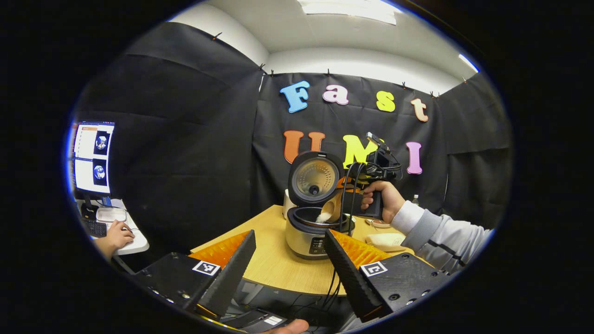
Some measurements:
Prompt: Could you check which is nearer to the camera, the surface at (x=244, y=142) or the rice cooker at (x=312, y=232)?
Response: rice cooker at (x=312, y=232)

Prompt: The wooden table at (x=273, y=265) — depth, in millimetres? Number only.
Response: 345

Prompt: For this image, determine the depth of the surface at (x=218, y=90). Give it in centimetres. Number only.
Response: 72.6

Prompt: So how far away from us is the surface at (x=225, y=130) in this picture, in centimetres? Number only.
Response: 85.8

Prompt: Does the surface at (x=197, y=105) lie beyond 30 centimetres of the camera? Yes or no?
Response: yes

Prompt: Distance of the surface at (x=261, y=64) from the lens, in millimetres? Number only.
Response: 1042

